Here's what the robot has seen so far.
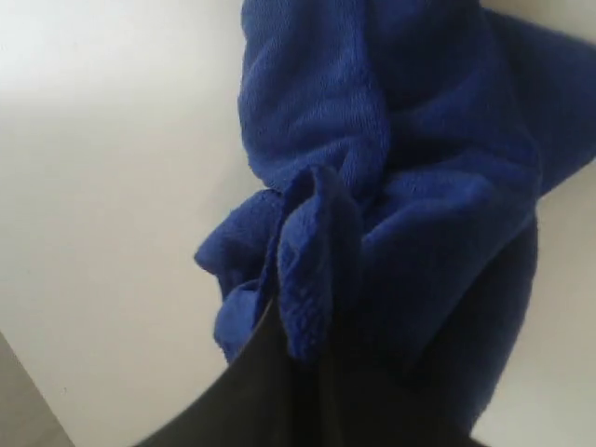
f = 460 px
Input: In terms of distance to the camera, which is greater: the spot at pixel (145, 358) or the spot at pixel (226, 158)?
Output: The spot at pixel (145, 358).
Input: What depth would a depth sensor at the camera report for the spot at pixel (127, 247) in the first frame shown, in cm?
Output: 35.2 centimeters.
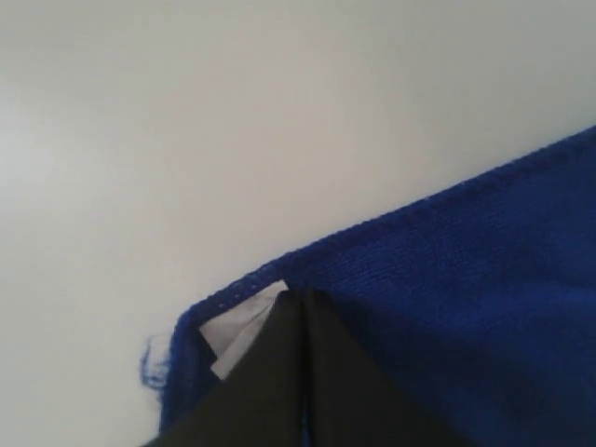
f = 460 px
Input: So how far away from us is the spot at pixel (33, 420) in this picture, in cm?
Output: 13.8 centimeters.
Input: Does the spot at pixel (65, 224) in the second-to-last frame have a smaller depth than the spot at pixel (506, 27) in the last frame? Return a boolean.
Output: False
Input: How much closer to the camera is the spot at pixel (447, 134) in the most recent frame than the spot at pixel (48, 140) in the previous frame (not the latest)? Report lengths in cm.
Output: 22.4 centimeters.
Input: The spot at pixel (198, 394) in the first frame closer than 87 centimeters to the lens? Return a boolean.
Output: True
